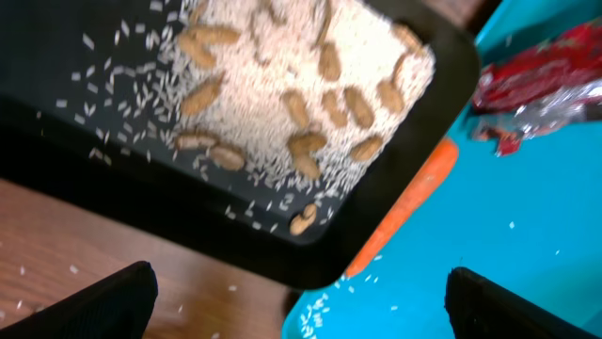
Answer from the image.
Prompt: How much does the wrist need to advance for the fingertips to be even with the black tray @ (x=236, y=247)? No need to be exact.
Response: ~0.10 m

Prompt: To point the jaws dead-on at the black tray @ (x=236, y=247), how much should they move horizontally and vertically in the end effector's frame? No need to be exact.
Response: 0.05 m to the left and 0.08 m down

